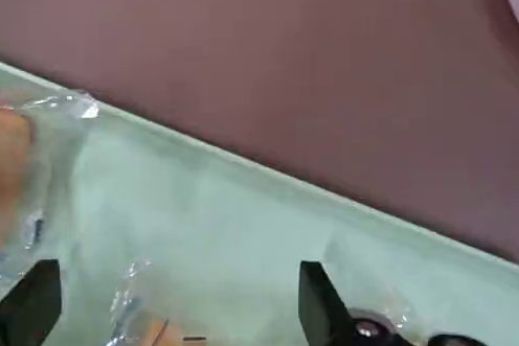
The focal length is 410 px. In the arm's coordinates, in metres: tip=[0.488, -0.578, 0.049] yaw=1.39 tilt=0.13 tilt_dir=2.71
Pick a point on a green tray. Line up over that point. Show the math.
Green tray: at (224, 226)
Spot straight below the gripper: (185, 235)
Offset right in the image ≈ 0.019 m
Offset up in the image ≈ 0.005 m
Image right, in the arm's axes = (cos(yaw), sin(yaw)) = (cos(1.39), sin(1.39)) = (0.180, 0.984)
Image up, in the arm's axes = (-sin(yaw), cos(yaw)) = (-0.984, 0.180)
Move = offset right * image right + offset up * image up = 0.019 * (0.180, 0.984) + 0.005 * (-0.984, 0.180) = (-0.002, 0.020) m
New position = tip + move = (0.488, -0.578) + (-0.002, 0.020) = (0.486, -0.558) m
Length of the move = sqrt((-0.002)^2 + 0.020^2) = 0.02010 m
Lined up to begin with (within 0.02 m)? 0.02010 >= 0.02, so no
